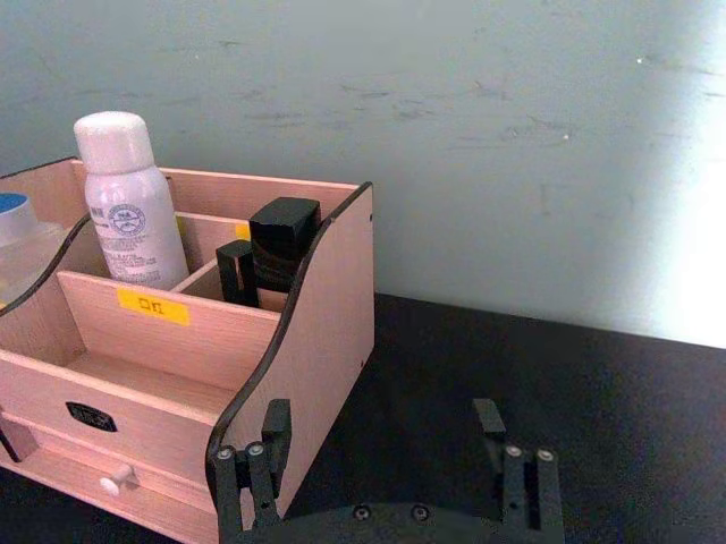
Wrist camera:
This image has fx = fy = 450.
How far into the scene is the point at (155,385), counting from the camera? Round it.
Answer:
Roughly 27 cm.
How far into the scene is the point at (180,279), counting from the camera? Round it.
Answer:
Roughly 28 cm.
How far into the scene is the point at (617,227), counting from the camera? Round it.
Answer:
Roughly 35 cm.
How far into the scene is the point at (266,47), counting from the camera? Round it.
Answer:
Roughly 37 cm.
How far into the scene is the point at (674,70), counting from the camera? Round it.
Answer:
Roughly 29 cm.
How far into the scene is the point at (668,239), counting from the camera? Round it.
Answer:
Roughly 34 cm.
